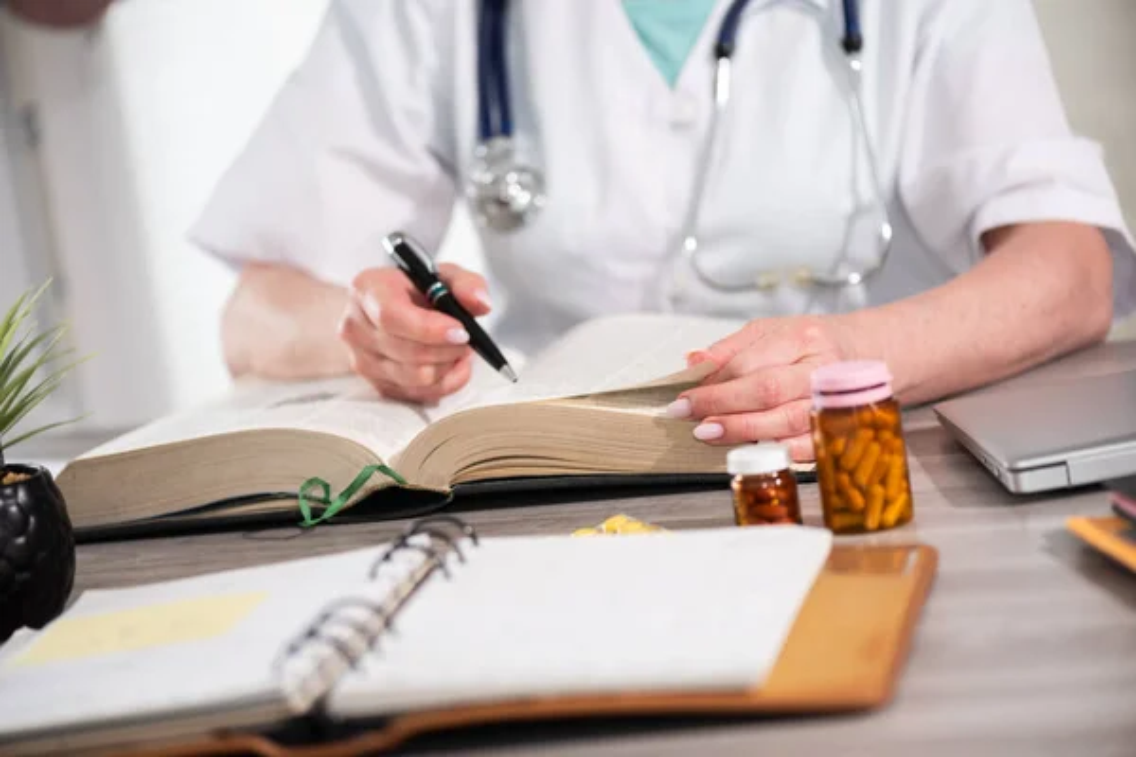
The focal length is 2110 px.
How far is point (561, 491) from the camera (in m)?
1.144
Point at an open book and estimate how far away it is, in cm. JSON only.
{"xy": [423, 447], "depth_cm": 112.4}
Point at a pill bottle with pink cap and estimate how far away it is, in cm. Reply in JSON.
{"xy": [860, 449], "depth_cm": 96.9}
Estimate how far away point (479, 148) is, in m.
1.550
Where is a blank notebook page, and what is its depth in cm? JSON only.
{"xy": [593, 617], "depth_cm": 83.6}
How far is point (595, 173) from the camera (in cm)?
154.9
